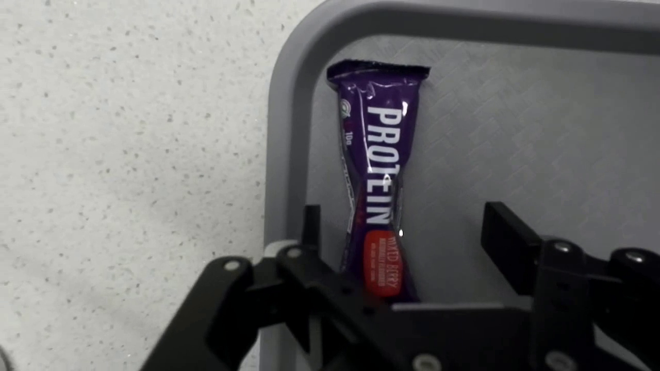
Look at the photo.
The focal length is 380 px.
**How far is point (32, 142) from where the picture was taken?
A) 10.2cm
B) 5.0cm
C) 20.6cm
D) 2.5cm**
C

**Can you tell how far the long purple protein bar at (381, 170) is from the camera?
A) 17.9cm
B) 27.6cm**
A

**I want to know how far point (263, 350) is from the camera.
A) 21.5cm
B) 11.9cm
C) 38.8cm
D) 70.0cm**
A

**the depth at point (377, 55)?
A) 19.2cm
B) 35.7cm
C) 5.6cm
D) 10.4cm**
A

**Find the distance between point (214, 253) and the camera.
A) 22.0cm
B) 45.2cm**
A

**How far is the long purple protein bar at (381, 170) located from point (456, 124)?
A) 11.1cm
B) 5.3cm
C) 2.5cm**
B

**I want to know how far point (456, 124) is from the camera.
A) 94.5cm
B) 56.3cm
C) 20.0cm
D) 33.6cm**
C

